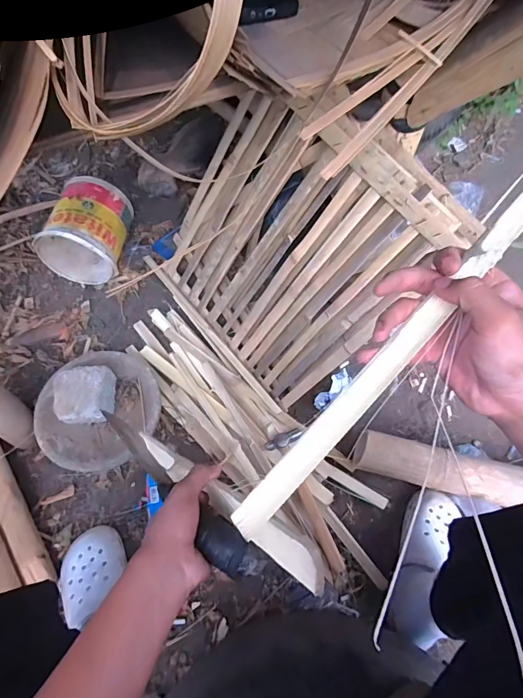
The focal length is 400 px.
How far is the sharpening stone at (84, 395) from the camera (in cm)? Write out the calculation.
Opposite edges: (53, 393), (116, 393)
Physical size across the view ≈ 12.8 cm
Size in the image = 116 − 53 = 63 px
Depth = focal length × physical size / size in the image = 400 × 12.8 / 63 = 81.3 cm
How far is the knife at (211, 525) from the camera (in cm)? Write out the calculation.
Opposite edges: (102, 411), (264, 568)
Physical size across the view ≈ 28.5 cm
Size in the image = √((264 − 102)² + (568 − 411)²) = 226 px
Depth = focal length × physical size / size in the image = 400 × 28.5 / 226 = 50.4 cm
